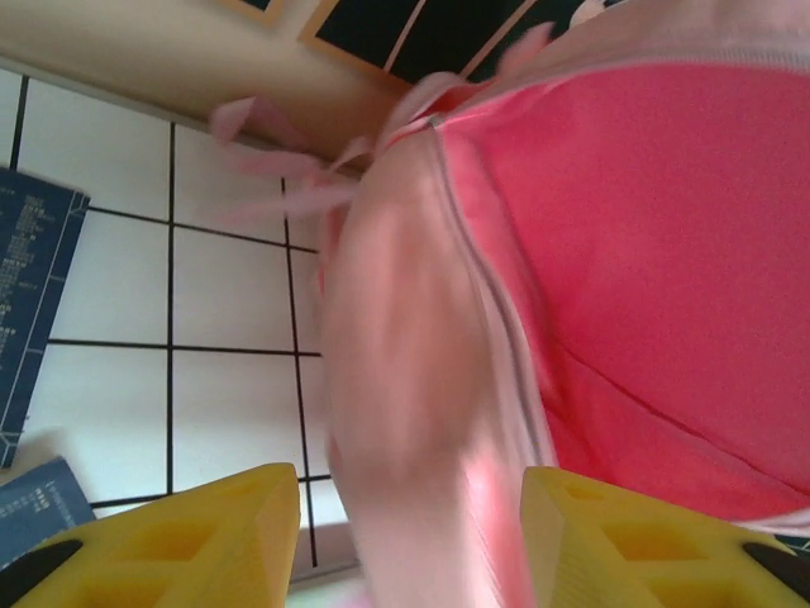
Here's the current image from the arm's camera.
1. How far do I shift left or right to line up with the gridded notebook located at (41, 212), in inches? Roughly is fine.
left 9
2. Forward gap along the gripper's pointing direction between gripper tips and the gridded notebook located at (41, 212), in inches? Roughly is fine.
10
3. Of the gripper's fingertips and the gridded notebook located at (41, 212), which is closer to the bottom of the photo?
the gripper's fingertips
